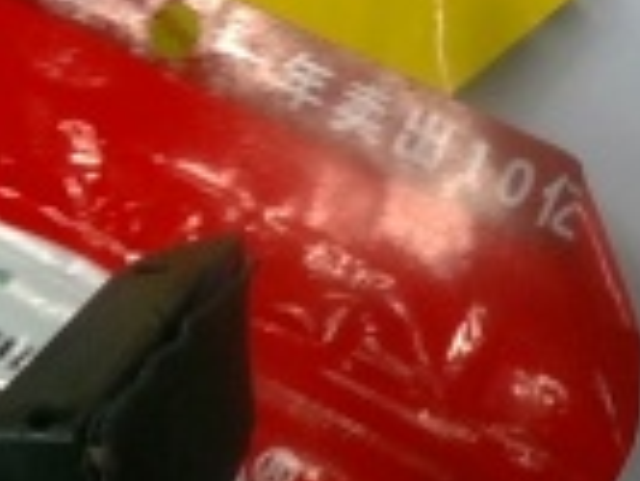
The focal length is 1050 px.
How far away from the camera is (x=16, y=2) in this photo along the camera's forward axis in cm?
15.1

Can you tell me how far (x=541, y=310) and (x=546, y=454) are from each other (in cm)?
1.8

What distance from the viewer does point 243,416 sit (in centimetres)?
9.3

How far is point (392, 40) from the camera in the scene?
7.07 inches

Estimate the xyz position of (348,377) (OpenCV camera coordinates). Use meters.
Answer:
(0.004, 0.017, 0.133)

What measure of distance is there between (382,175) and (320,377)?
0.088 ft

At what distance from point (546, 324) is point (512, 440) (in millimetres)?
15

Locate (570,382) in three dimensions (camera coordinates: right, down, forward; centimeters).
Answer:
(3.1, 1.8, 12.7)

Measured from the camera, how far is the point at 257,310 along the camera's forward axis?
13.5 centimetres

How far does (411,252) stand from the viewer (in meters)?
0.132

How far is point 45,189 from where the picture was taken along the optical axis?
148mm

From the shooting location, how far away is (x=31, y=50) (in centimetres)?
15.0

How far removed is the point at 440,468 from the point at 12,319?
6.0cm

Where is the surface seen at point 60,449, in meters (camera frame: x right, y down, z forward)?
(-0.016, 0.013, 0.067)

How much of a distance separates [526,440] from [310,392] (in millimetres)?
28

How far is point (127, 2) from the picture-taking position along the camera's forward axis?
5.81 inches

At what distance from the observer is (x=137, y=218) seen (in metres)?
0.144
